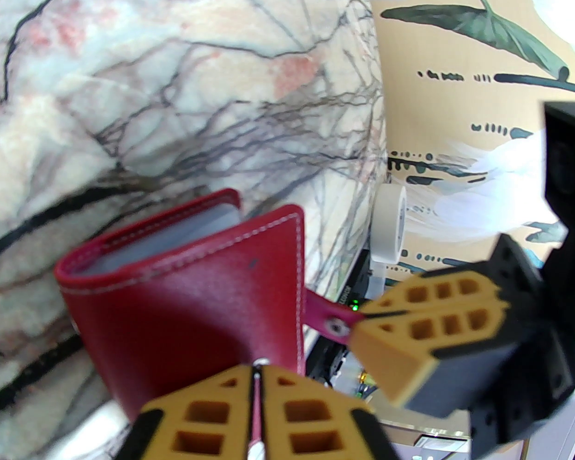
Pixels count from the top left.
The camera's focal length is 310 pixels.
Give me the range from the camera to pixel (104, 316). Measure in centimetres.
5.7
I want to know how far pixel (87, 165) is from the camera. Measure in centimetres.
6.8
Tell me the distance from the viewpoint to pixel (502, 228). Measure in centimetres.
48.6
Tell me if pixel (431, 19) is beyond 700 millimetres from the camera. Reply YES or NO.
NO.
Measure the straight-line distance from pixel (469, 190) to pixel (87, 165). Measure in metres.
0.573
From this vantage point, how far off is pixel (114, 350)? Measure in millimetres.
61
